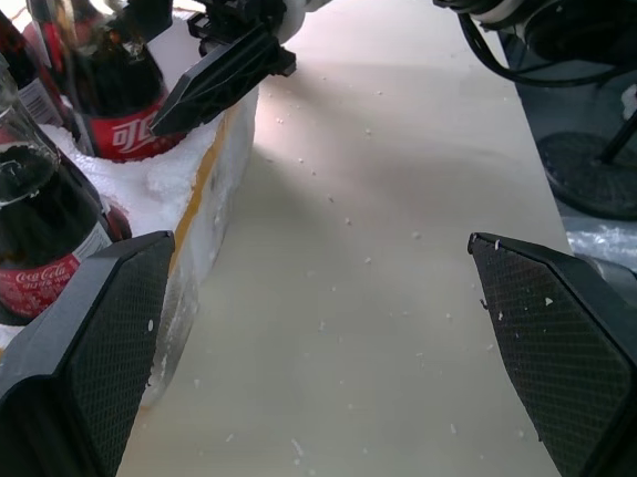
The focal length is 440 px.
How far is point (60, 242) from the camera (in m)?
0.152
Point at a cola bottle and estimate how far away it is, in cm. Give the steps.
Position in the image: (111, 81)
Endpoints: (52, 65), (138, 34)
Size in pixels = sqrt((138 - 52)^2 + (65 - 34)^2) = 91 px
Physical size ≈ 4.3 cm
Depth = focal length * physical size / size in pixels = 440 * 4.3 / 91 = 20.8 cm
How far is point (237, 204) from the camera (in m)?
0.314
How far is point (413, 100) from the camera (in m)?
0.408
